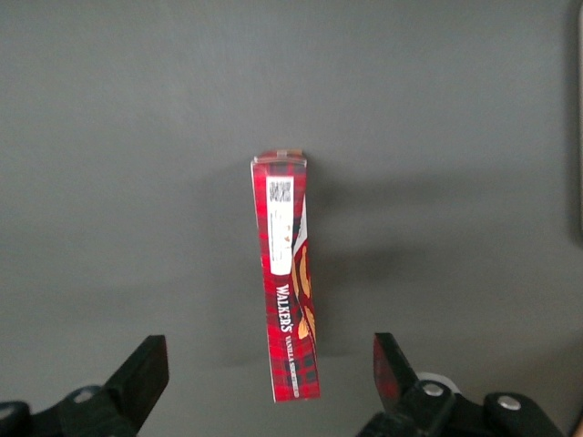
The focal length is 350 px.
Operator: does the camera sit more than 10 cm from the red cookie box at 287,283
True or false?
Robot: True
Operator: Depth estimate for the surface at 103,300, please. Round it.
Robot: About 39 cm
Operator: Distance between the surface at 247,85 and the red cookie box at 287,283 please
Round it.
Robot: About 19 cm
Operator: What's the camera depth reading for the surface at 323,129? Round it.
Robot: About 34 cm
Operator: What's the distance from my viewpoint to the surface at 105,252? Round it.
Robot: About 38 cm
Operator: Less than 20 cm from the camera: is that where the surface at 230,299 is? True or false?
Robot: False
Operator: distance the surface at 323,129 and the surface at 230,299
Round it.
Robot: About 21 cm
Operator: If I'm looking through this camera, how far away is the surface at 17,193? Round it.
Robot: About 36 cm
